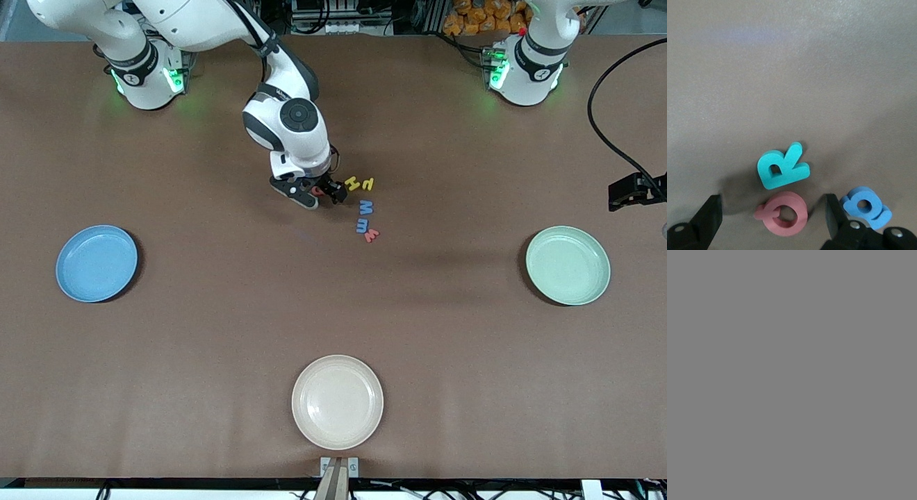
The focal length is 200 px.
Could you estimate how far the blue round lowercase letter located at [863, 206] is from the camera, in cm? Approximately 15.0 cm.
Could you estimate how far the point at [793, 77] is from the camera, in cm? Approximately 13.6 cm.
Could you estimate how far the point at [833, 159] is from the camera, in cm? Approximately 14.6 cm.
Could you estimate how far the point at [875, 89] is from the camera, in cm? Approximately 13.7 cm.
Could you estimate how far the point at [736, 9] is from the camera, in cm? Approximately 12.8 cm.
Could you estimate how far the point at [769, 81] is from the camera, in cm? Approximately 13.6 cm.
Tell me how far into the scene the point at [718, 211] sits, measured from the camera. Use cm. 14.3 cm or so.
